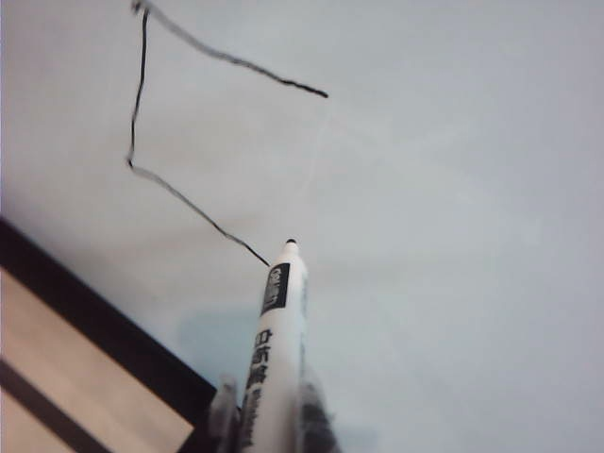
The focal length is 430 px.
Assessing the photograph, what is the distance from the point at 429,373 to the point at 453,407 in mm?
27

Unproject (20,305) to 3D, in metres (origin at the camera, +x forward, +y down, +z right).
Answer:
(0.390, 0.073, -0.260)

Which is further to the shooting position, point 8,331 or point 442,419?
point 8,331

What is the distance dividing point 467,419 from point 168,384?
242mm

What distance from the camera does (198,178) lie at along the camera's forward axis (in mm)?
281

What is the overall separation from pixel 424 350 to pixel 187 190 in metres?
0.183

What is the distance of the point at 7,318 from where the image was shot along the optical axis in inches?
15.33

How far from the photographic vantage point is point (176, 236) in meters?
0.318

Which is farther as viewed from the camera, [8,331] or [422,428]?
[8,331]

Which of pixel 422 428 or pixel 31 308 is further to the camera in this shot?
pixel 31 308

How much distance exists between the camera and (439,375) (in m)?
0.256

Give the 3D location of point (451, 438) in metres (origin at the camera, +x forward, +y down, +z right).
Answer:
(0.276, 0.136, 0.092)

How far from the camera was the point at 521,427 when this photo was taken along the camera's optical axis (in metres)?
0.245

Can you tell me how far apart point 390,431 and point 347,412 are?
32mm

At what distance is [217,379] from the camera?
14.72 inches

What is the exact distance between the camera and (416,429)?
11.32 inches

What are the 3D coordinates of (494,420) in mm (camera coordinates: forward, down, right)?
(252, 114, 110)

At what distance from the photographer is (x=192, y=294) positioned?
1.110 ft

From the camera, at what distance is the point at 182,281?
337 millimetres

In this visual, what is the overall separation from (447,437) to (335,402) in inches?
3.13
